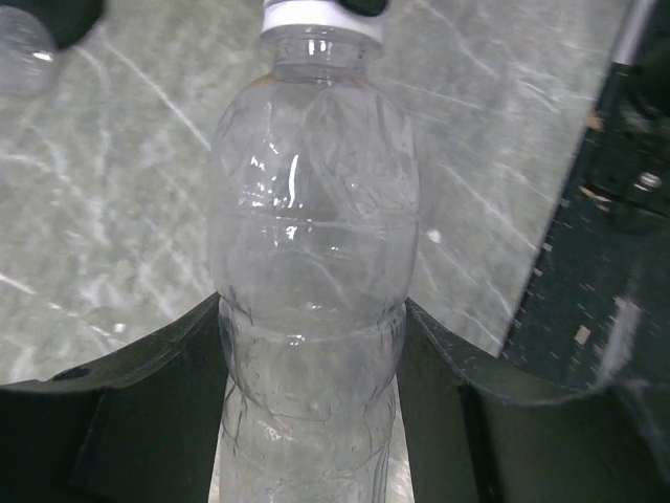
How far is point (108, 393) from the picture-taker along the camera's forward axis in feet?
0.203

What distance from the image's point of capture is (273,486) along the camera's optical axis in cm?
10.6

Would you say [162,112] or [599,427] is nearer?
[599,427]

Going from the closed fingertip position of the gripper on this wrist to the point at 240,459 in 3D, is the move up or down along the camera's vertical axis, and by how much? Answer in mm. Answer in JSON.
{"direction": "down", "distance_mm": 36}

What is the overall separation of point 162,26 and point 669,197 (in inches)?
17.33

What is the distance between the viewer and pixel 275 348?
0.096m

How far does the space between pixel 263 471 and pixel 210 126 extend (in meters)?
0.299

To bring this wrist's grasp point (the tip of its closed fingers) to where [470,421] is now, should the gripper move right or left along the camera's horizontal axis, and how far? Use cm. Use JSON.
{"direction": "right", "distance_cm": 2.7}

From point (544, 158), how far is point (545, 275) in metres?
0.093

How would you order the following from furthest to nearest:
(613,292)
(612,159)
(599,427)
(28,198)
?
(28,198), (612,159), (613,292), (599,427)

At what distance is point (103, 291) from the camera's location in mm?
310

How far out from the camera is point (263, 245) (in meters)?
0.092

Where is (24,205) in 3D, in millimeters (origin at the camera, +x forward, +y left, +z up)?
(333, 254, 40)

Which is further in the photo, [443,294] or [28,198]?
[28,198]

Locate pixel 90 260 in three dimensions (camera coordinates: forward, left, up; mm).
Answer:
(317, 190, -5)

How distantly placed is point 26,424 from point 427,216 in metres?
0.287

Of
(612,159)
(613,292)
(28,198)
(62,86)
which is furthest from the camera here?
(62,86)

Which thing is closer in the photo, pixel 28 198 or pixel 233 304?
pixel 233 304

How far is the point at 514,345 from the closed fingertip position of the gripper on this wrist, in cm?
19.2

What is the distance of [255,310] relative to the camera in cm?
9.5

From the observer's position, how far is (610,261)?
29.0 centimetres

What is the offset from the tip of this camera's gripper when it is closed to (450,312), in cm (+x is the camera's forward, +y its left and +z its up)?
(14.1, -8.9, -2.4)

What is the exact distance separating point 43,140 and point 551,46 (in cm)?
44.0

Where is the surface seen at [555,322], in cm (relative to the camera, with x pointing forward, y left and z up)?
(28.3, -15.4, -4.7)

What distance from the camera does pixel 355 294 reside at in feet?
0.313

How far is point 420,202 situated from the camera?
0.313 m

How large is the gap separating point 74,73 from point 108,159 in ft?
0.320
